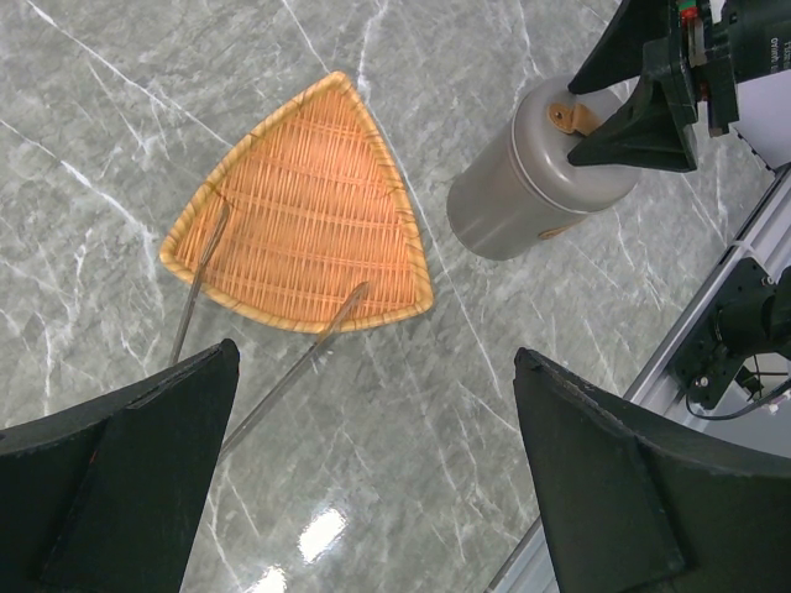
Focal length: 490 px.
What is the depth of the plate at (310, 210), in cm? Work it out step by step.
Real span ≈ 20.1 cm
Opposite edges: (203, 288), (401, 179)
Span in the image = √((401 − 203)² + (288 − 179)²) = 226 px
Distance = focal length × real span ÷ span in the image = 490 × 20.1 ÷ 226 = 43.6 cm
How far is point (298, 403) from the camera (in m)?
0.427
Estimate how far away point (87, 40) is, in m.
0.440
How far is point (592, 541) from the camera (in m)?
0.090
